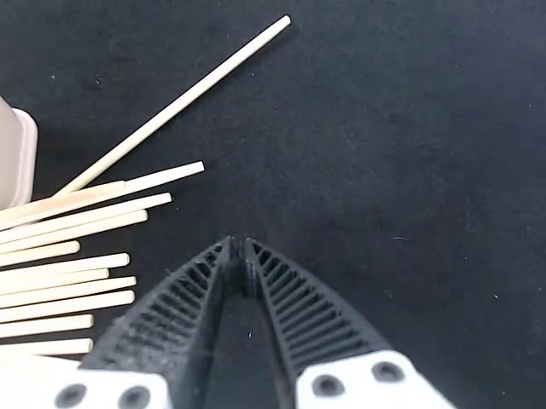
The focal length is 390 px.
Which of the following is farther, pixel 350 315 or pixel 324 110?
pixel 324 110

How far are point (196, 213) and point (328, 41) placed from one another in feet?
0.41

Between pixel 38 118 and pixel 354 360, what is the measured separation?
0.21 m

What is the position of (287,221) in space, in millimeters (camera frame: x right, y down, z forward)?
(9, 11, 186)

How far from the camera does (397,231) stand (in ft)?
0.60

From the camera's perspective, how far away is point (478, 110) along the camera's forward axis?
0.671 ft

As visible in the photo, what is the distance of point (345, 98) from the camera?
0.692 feet

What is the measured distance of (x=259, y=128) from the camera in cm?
20.6

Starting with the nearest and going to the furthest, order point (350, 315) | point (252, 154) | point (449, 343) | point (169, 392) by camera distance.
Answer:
point (169, 392), point (350, 315), point (449, 343), point (252, 154)

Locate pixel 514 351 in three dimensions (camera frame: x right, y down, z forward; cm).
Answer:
(10.3, 6.4, 16.2)

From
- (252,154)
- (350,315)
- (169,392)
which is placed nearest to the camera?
(169,392)

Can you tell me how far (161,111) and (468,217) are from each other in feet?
0.54

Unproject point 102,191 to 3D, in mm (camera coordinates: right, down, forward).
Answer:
(-78, -4, 184)

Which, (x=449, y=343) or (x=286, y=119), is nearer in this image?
(x=449, y=343)

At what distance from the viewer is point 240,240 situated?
0.18m

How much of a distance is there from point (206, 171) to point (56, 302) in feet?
0.29

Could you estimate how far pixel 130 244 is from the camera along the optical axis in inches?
7.22

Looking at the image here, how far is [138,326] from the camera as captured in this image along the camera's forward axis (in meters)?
0.09

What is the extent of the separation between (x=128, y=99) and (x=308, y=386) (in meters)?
0.19

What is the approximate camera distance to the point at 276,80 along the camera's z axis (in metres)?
0.22

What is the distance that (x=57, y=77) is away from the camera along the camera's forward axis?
0.22 meters

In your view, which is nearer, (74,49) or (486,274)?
(486,274)

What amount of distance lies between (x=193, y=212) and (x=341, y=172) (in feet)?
0.25
